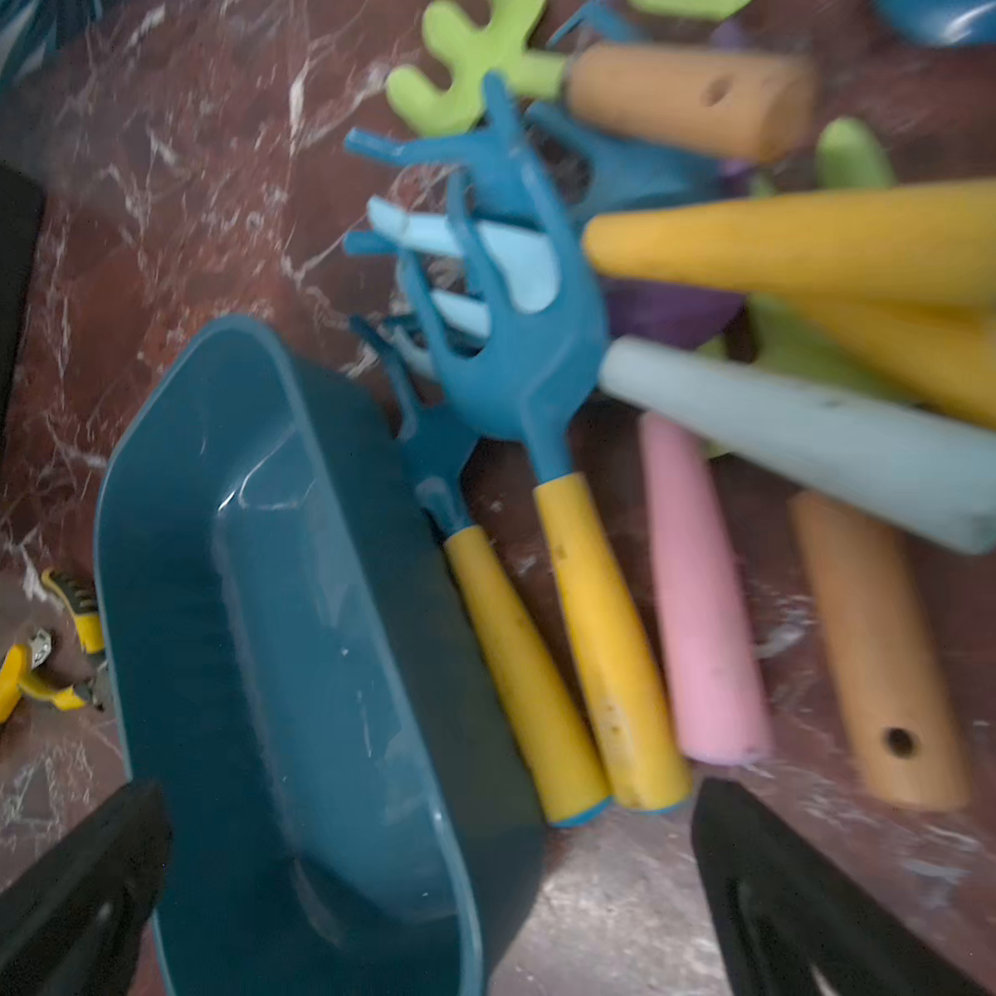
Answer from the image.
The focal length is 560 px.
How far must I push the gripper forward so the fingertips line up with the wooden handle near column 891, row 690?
4.8cm
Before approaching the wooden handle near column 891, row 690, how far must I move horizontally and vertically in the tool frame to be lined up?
right 12.1cm, down 2.2cm
